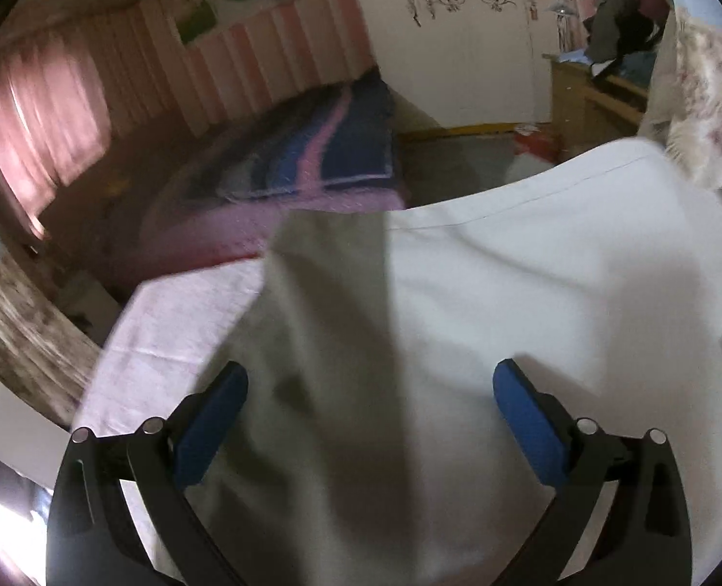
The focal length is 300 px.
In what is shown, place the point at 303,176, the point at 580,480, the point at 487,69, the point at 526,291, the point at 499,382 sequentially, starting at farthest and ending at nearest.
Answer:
the point at 487,69
the point at 303,176
the point at 526,291
the point at 499,382
the point at 580,480

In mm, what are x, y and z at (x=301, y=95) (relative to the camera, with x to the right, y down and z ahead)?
(-550, -1770, 2230)

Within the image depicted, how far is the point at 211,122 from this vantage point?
255.6 centimetres

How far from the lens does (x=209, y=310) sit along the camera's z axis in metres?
0.246

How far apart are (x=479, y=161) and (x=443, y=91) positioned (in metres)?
0.669

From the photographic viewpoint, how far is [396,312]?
0.151m

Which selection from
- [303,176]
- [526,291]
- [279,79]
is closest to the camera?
[526,291]

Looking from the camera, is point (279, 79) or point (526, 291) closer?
point (526, 291)

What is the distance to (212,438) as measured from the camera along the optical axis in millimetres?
79

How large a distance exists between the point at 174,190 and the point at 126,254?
46.4 centimetres

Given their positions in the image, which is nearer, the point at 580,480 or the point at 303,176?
the point at 580,480

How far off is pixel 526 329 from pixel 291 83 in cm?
305.1

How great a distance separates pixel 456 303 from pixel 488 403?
0.053 metres

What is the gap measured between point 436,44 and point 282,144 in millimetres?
1454

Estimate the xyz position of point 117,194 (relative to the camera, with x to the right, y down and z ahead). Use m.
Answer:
(-1.911, -0.738, 1.665)

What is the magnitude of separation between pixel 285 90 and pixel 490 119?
1905 millimetres

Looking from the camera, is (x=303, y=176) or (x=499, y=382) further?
(x=303, y=176)

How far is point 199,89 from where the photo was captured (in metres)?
2.253

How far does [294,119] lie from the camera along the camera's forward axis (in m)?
1.509

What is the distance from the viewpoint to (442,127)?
2027 mm

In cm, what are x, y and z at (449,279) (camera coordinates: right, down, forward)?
(4.6, -0.7, 15.2)

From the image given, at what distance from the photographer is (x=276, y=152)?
1119 millimetres

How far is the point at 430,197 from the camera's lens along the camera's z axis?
5.097 feet
